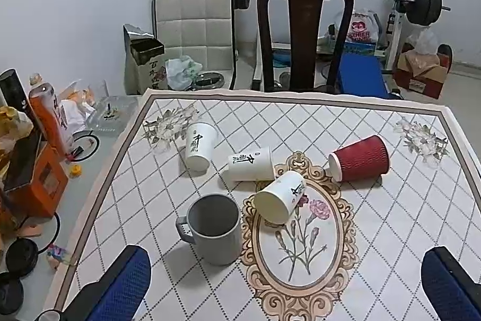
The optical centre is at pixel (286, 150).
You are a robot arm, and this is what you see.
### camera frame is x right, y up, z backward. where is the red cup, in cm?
(16.2, -0.9, -64.5)

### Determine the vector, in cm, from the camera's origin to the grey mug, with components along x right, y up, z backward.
(-12.0, -10.7, -52.7)

